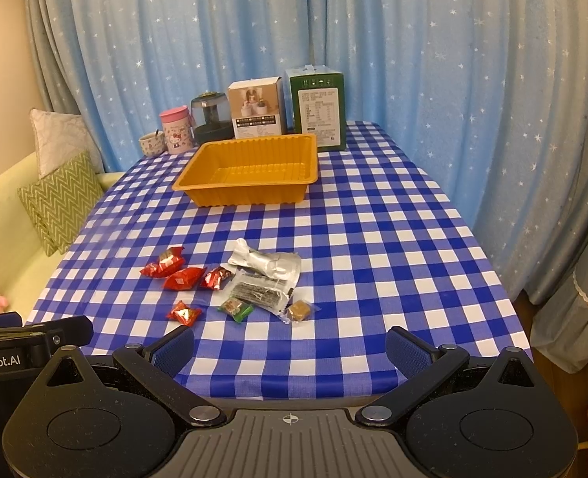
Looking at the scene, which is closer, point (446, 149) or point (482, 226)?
point (446, 149)

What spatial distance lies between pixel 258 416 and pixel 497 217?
128.6 cm

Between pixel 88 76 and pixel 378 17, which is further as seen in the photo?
pixel 88 76

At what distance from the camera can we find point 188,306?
1.205ft

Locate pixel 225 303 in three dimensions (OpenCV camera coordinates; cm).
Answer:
(-8.8, 8.2, 36.4)

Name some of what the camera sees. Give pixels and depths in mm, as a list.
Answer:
- tabletop [389,238]: 456 mm
- orange tray [248,171]: 673 mm
- snacks [232,285]: 384 mm

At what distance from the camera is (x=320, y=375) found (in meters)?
0.285

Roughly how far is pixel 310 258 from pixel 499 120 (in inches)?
36.84

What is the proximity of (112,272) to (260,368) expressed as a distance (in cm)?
33.3

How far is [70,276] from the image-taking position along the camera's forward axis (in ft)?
1.476

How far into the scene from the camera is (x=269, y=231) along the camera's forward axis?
0.499m

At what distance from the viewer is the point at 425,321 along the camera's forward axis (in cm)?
32.9

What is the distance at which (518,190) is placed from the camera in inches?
34.43

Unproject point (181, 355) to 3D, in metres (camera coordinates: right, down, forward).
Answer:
(-0.044, 0.045, 0.103)

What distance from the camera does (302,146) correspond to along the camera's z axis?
2.136ft

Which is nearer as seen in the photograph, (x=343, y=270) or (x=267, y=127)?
(x=343, y=270)

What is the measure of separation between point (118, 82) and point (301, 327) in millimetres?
1434

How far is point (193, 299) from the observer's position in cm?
39.2
